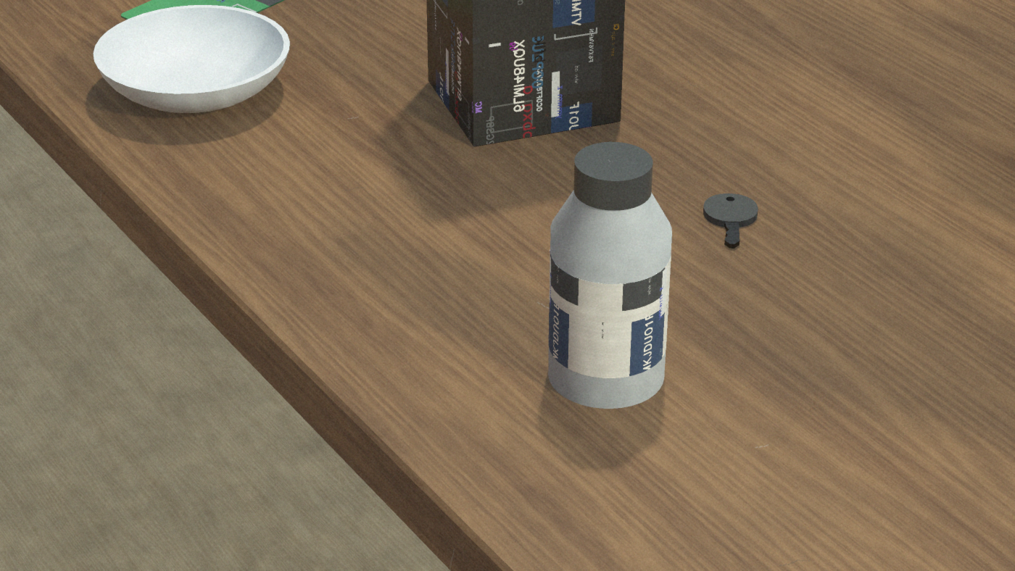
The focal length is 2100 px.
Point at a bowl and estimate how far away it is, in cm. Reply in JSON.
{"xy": [192, 57], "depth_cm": 107.8}
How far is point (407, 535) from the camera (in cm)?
181.2
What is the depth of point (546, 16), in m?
0.985
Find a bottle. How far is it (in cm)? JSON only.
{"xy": [609, 281], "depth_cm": 80.2}
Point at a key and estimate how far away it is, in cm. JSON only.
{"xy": [731, 214], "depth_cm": 95.3}
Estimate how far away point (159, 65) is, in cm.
107.1
